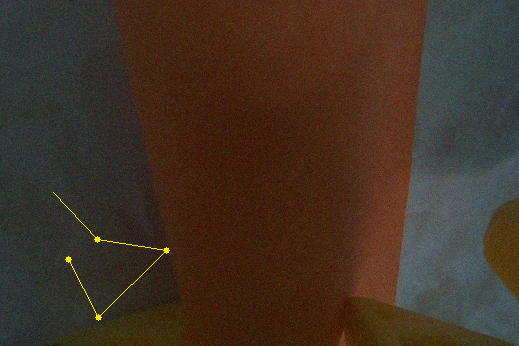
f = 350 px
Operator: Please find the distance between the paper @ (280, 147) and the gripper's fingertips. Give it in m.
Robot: ~0.052 m
